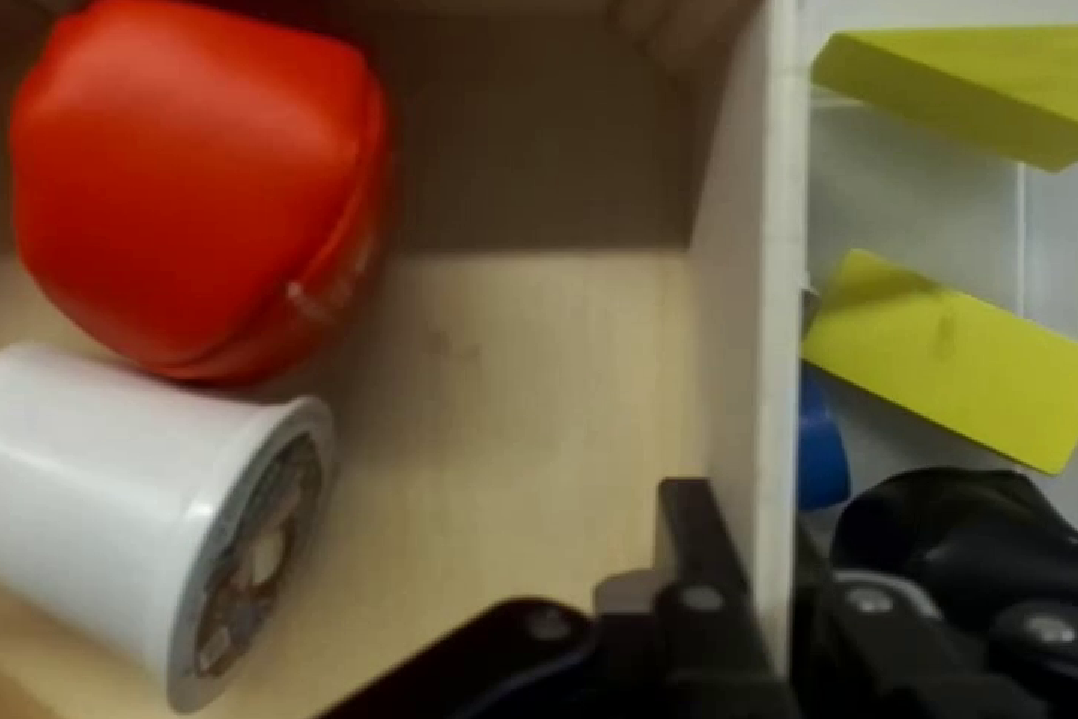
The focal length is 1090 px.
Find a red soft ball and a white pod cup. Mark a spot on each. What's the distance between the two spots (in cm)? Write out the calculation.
Red soft ball: pixel (199, 188), depth ≈ 13.2 cm
White pod cup: pixel (118, 516), depth ≈ 14.1 cm
Difference in the image plane ≈ 4.2 cm
Depth difference = 14.1 − 13.2 = 0.9 cm
Total distance = √(difference in the image plane² + depth difference²) = √(4.2² + 0.9²) = 4.3 cm
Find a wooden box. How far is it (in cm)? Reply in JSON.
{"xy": [513, 381], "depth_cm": 17.8}
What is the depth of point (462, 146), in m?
0.17
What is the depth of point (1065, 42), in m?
0.23
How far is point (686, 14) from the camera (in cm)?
14.9
